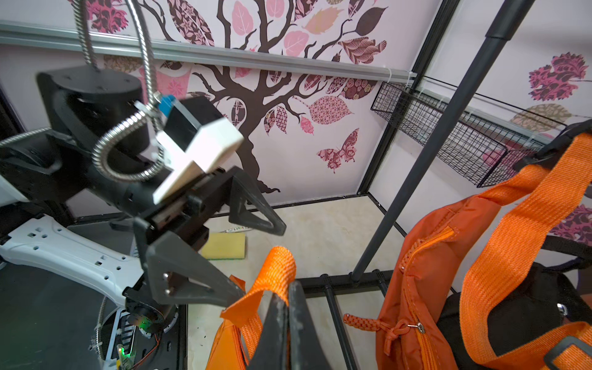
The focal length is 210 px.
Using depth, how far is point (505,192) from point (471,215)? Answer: about 0.041 metres
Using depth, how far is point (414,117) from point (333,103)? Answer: about 0.292 metres
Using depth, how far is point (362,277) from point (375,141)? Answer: about 0.481 metres
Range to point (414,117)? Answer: about 0.700 metres
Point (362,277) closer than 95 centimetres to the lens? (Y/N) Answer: Y
